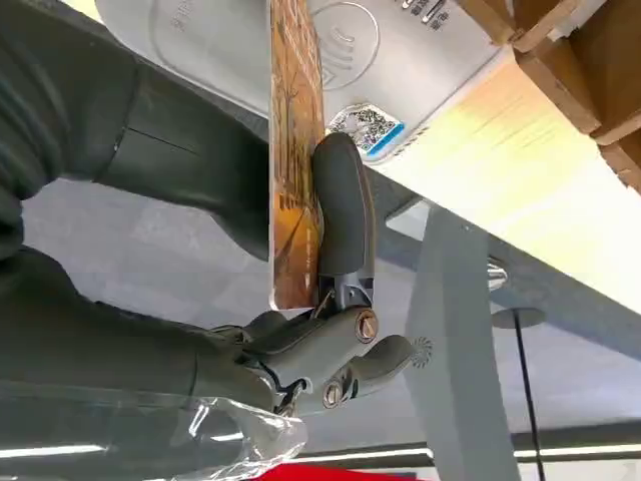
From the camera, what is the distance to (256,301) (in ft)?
7.644

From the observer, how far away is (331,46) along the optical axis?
0.456 ft

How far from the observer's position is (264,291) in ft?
7.328

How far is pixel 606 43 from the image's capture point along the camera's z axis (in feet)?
0.310

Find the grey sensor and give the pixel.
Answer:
(380, 51)

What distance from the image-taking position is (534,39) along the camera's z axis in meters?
0.078

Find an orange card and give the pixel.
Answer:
(293, 161)
